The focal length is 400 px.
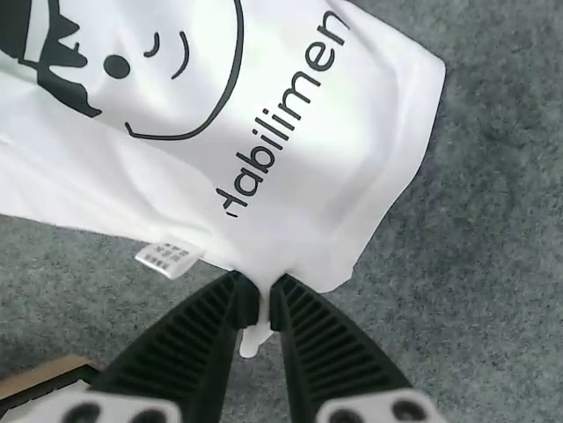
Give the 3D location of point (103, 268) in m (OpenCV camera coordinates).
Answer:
(-0.102, 0.031, 0.216)

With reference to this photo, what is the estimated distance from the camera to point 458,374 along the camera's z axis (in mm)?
262

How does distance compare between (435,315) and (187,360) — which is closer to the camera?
(187,360)

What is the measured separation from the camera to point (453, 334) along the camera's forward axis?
0.253m

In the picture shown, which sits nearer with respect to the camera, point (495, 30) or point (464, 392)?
point (495, 30)

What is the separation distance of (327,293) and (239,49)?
0.141 meters

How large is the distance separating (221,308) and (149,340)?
22mm

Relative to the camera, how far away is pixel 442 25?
8.01 inches

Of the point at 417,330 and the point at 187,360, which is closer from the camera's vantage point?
the point at 187,360

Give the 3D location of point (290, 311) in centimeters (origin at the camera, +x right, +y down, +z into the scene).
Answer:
(0.0, 2.8, 11.0)

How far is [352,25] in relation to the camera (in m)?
0.185

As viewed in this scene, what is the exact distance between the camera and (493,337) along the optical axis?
0.258 metres

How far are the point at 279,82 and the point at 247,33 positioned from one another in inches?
0.99

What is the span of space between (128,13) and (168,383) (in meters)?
0.159

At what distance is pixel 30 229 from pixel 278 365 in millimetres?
158

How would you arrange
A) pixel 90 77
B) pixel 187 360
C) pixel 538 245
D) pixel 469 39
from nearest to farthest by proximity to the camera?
pixel 187 360
pixel 90 77
pixel 469 39
pixel 538 245

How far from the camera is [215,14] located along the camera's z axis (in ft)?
0.582

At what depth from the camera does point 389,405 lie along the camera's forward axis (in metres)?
0.074

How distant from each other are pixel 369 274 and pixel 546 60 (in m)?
0.151

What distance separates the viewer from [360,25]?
0.187 meters

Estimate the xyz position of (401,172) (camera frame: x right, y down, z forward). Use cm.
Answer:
(5.7, -2.0, 20.2)

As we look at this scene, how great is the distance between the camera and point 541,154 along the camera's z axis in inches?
8.95

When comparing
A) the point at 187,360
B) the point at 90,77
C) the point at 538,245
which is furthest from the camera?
the point at 538,245
